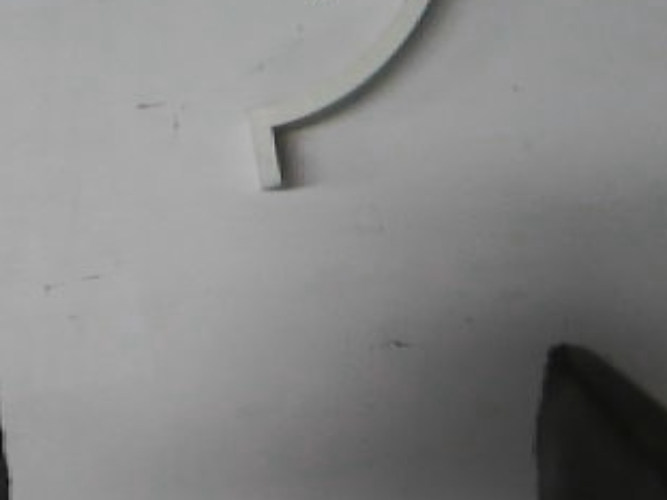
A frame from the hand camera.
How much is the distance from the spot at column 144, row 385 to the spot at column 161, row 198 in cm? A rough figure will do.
5 cm

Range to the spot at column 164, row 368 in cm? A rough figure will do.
29 cm

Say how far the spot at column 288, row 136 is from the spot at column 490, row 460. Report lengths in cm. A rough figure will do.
10 cm

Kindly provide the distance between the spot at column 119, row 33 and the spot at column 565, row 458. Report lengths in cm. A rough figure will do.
21 cm

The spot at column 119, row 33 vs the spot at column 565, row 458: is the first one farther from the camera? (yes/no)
yes

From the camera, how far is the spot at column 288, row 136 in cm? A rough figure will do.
29 cm

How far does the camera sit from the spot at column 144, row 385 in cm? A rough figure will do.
29 cm

